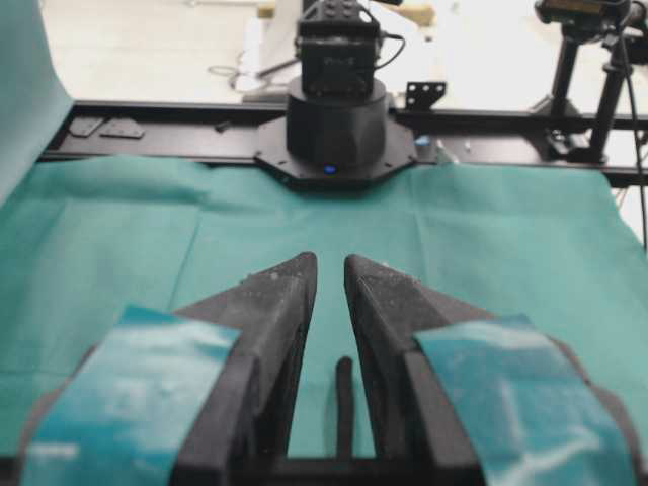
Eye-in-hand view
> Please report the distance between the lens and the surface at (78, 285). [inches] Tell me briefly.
The camera sees the surface at (78, 285) at a depth of 23 in.
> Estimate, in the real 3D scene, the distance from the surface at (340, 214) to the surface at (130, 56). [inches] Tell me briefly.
The distance from the surface at (340, 214) to the surface at (130, 56) is 40 in.
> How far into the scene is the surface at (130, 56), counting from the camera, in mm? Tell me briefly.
Along the camera's viewing axis, the surface at (130, 56) is 1516 mm out.
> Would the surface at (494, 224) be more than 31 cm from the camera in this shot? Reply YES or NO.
YES
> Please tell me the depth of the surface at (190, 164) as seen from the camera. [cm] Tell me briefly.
The estimated depth of the surface at (190, 164) from the camera is 76 cm.
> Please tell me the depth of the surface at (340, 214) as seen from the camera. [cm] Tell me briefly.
In camera coordinates, the surface at (340, 214) has a depth of 70 cm.
